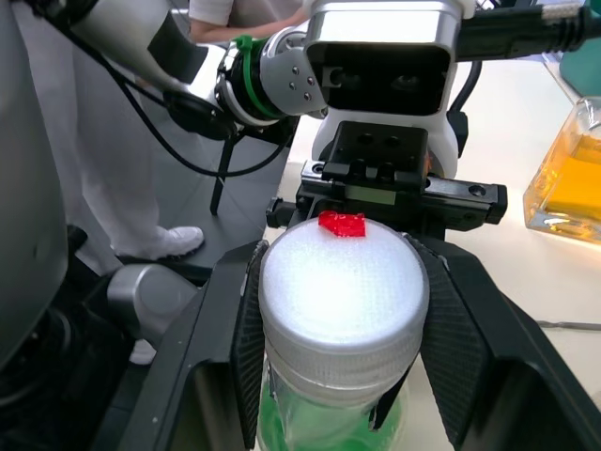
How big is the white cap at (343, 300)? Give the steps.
Physical size ~ 3.8 cm
Opposite edges: (340, 404), (345, 238)
Apparent size = sqrt((345 - 340)**2 + (404 - 238)**2) = 166 px
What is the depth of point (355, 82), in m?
0.126
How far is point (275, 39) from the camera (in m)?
0.242
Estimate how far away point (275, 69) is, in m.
0.248
